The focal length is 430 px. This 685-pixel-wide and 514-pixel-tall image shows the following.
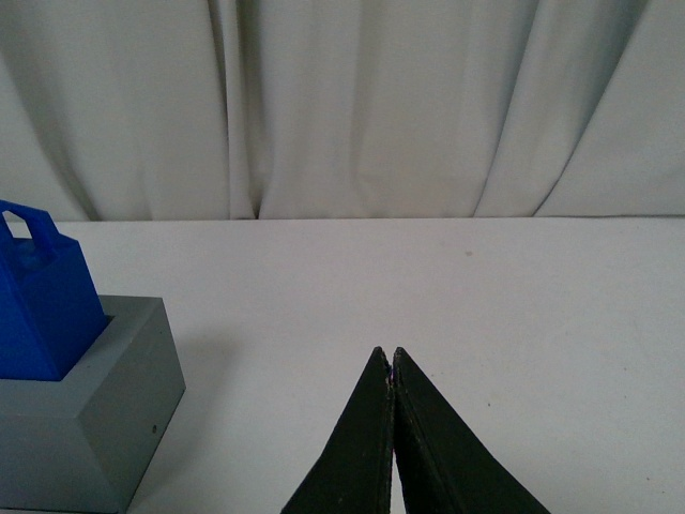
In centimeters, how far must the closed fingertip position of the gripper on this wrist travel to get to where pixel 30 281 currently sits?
17.1

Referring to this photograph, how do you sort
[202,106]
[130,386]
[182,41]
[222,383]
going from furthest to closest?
[202,106]
[182,41]
[222,383]
[130,386]

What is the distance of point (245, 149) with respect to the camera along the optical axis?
0.487 metres

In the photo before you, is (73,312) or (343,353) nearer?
(73,312)

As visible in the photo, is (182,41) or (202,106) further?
(202,106)

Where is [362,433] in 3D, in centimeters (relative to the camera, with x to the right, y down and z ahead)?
(0.3, 2.8, 7.0)

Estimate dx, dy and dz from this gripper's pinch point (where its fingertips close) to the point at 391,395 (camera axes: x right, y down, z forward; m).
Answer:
(0.001, 0.003, -0.018)

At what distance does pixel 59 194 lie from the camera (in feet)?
1.695

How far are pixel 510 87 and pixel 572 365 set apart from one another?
0.301 m

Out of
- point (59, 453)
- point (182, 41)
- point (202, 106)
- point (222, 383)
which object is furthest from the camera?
point (202, 106)

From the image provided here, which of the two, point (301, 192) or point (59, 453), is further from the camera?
point (301, 192)

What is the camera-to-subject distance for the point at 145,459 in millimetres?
256

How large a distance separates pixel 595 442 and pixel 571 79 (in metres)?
0.373

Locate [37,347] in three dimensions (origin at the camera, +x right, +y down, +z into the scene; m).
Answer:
(-0.142, 0.040, 0.197)

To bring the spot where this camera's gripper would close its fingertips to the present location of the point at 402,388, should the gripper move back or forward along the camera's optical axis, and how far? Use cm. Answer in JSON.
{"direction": "back", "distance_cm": 1.9}

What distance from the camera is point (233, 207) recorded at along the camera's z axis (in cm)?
54.0

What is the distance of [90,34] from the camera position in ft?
1.364

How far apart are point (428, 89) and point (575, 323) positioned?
0.925 ft

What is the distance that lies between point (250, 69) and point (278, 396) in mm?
332

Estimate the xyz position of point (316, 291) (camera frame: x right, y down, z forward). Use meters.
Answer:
(-0.026, 0.029, 0.423)

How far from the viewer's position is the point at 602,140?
19.35 inches

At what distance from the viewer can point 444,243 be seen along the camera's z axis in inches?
19.95

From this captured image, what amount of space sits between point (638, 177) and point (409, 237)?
0.982ft

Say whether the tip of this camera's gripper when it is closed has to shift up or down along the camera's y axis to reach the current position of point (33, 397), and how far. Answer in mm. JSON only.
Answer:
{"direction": "down", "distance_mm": 41}

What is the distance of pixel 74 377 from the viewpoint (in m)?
0.210

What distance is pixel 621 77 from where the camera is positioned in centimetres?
44.2

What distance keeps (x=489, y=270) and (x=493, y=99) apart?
19.1cm
